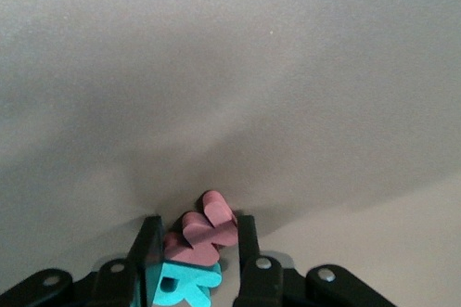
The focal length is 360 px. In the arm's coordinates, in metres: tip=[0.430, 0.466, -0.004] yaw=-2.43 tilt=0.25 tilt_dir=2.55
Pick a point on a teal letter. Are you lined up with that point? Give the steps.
Teal letter: at (187, 286)
Going straight down, the gripper lands at: (199, 233)
Error right in the image: about -0.005 m
Error up in the image: about -0.018 m
Image right, in the arm's axes = (cos(yaw), sin(yaw)) = (cos(-2.43), sin(-2.43)) = (-0.757, -0.653)
Image up, in the arm's axes = (-sin(yaw), cos(yaw)) = (0.653, -0.757)
Move = error right * image right + error up * image up = -0.005 * (-0.757, -0.653) + (-0.018) * (0.653, -0.757) = (-0.008, 0.017) m
Target = tip + move = (0.430, 0.466) + (-0.008, 0.017) = (0.422, 0.483) m
Distance to move = sqrt((-0.008)^2 + 0.017^2) = 0.019 m
Lined up (within 0.02 m)? 0.019 < 0.02, so yes
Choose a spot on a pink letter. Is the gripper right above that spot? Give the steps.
Pink letter: at (209, 236)
Going straight down, the gripper lands at: (199, 233)
Error right in the image: about 0.005 m
Error up in the image: about 0.009 m
Image right, in the arm's axes = (cos(yaw), sin(yaw)) = (cos(-2.43), sin(-2.43)) = (-0.757, -0.653)
Image up, in the arm's axes = (-sin(yaw), cos(yaw)) = (0.653, -0.757)
Move = error right * image right + error up * image up = 0.005 * (-0.757, -0.653) + 0.009 * (0.653, -0.757) = (0.002, -0.010) m
Target = tip + move = (0.430, 0.466) + (0.002, -0.010) = (0.432, 0.456) m
Distance to move = sqrt(0.002^2 + (-0.010)^2) = 0.010 m
Lined up (within 0.02 m)? 0.010 < 0.02, so yes
